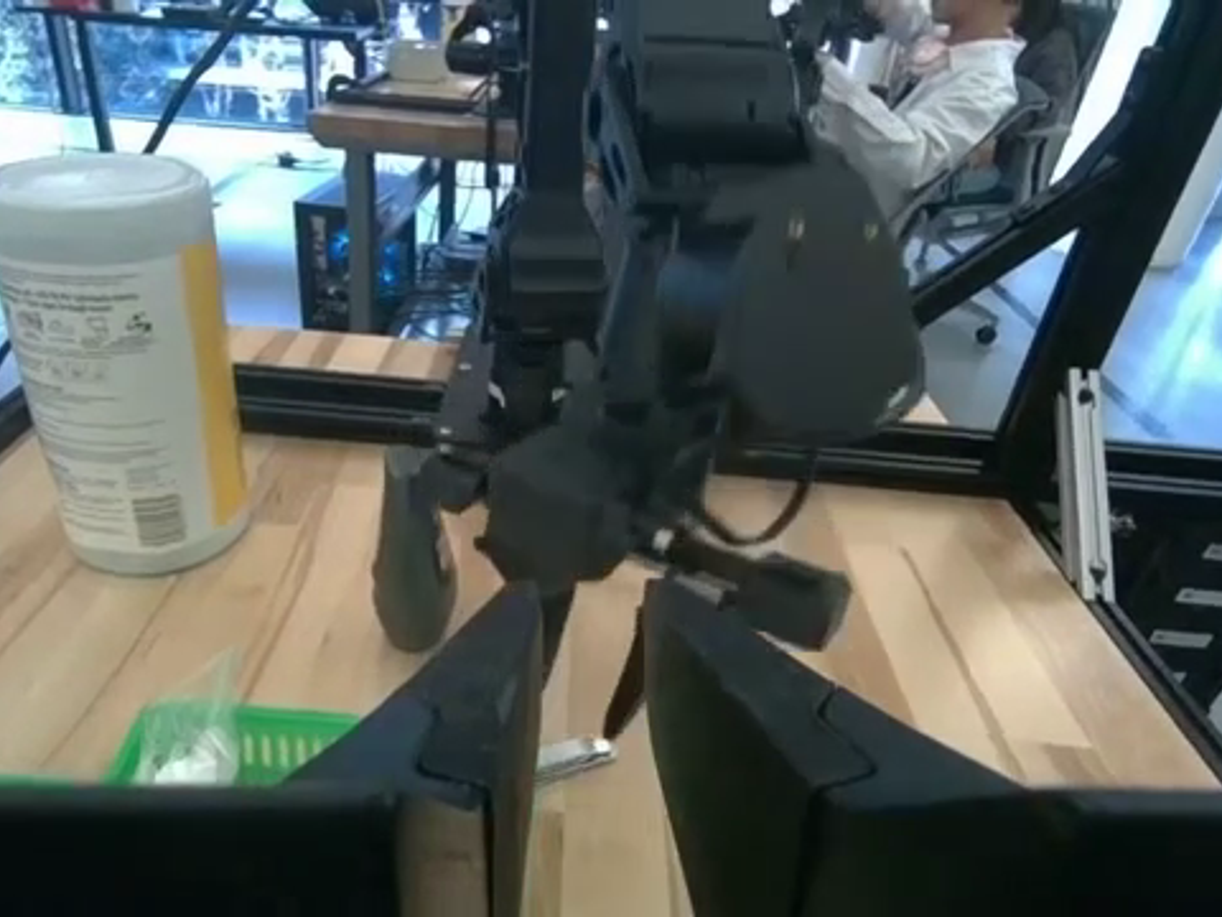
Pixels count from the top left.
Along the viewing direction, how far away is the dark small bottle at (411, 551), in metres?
roughly 0.403m

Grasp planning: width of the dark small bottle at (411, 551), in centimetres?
roughly 3.5cm

